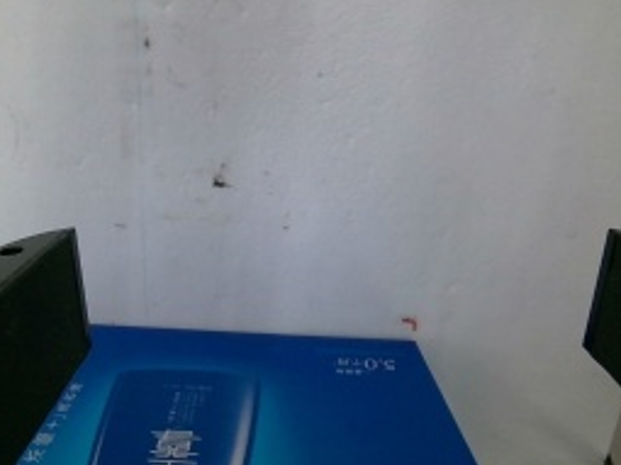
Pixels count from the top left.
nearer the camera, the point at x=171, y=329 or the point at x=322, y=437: the point at x=322, y=437
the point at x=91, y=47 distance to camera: 24.8 cm
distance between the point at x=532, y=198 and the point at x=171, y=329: 21.1 cm
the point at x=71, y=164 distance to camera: 26.3 cm
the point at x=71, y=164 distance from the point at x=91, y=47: 5.9 cm
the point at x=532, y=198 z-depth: 29.1 cm
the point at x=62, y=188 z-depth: 26.7 cm
